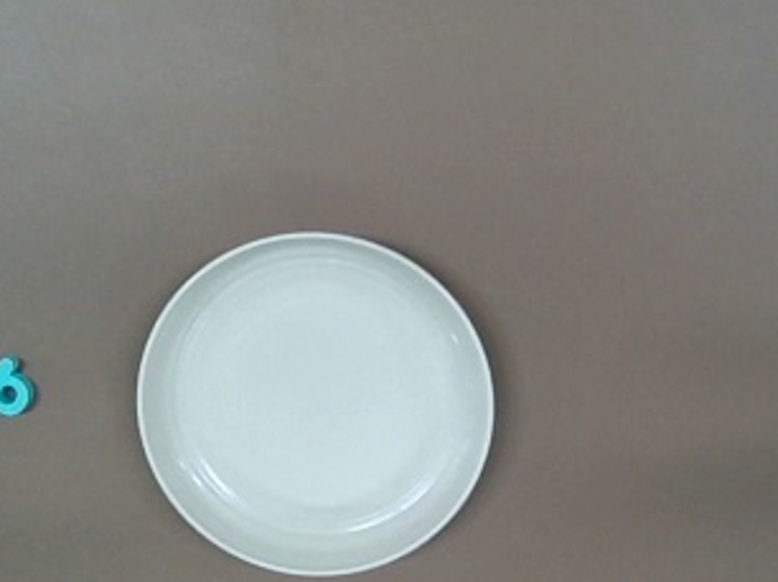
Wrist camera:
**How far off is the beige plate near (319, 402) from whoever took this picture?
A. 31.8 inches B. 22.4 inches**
B

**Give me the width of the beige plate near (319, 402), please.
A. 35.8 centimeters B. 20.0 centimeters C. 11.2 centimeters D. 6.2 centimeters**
B

